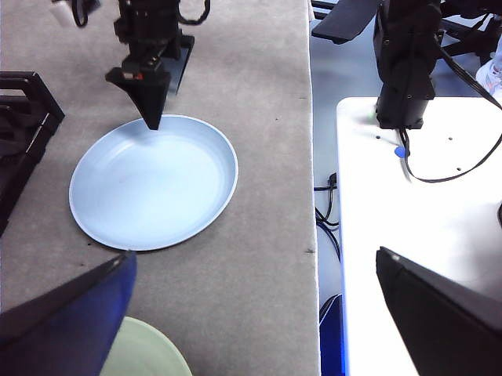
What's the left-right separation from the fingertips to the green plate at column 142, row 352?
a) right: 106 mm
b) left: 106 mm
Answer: b)
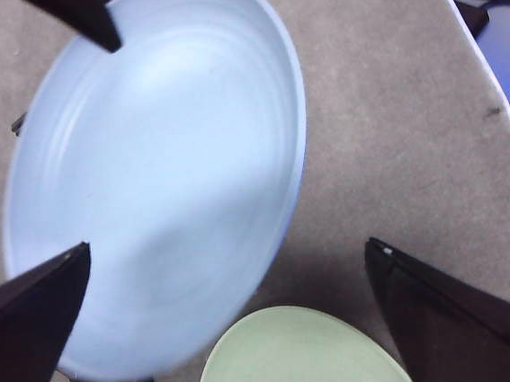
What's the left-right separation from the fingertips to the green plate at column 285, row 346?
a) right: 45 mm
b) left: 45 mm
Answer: a)
